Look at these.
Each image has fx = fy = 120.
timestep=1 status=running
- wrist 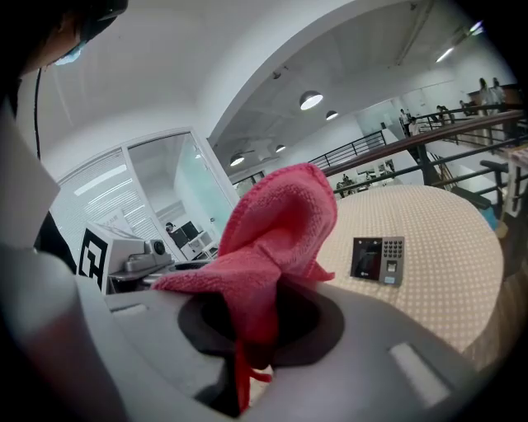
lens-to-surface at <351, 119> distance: 4.81m
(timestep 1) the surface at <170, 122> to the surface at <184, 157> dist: 0.65m
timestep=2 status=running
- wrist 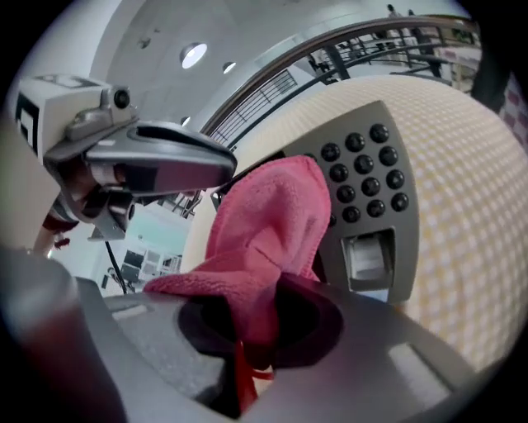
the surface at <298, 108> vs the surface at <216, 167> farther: The surface at <298, 108>
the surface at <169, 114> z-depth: 3.72m
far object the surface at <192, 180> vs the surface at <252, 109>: The surface at <252, 109>
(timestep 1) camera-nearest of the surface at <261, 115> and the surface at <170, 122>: The surface at <170, 122>
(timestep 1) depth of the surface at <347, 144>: 5.48m
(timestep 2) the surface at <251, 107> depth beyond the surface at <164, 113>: 1.83m
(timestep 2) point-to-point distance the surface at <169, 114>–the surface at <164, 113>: 0.21m
